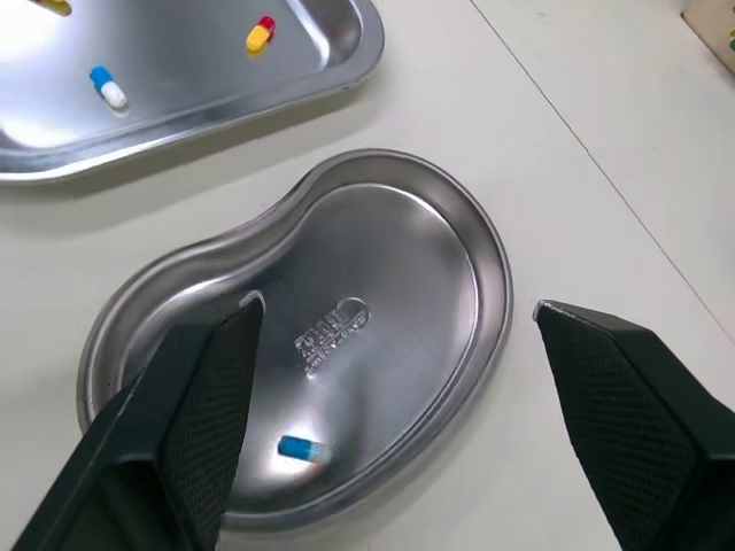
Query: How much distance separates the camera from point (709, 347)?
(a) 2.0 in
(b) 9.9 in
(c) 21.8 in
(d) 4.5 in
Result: b
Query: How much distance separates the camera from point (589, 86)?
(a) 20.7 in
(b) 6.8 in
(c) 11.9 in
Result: c
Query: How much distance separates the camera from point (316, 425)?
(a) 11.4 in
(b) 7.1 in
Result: b
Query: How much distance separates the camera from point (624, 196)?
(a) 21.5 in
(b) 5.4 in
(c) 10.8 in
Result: c
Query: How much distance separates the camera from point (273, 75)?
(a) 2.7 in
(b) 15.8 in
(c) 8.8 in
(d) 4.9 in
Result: c
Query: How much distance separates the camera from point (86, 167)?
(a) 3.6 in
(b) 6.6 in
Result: b
